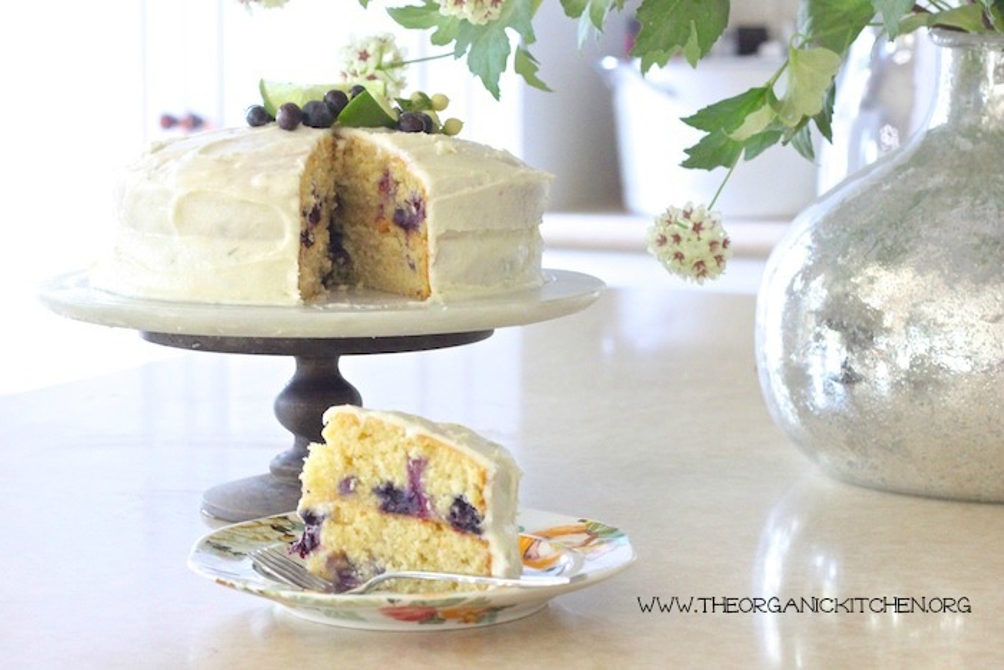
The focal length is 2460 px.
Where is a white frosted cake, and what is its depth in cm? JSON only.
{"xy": [323, 218], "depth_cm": 152.1}
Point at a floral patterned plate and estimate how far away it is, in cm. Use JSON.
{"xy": [420, 609], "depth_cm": 107.1}
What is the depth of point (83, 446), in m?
1.488
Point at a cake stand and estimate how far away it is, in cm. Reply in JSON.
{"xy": [311, 352], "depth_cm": 129.4}
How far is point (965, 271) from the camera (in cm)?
128.4
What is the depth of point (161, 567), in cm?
121.4
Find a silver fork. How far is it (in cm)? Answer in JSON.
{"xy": [314, 583], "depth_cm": 111.5}
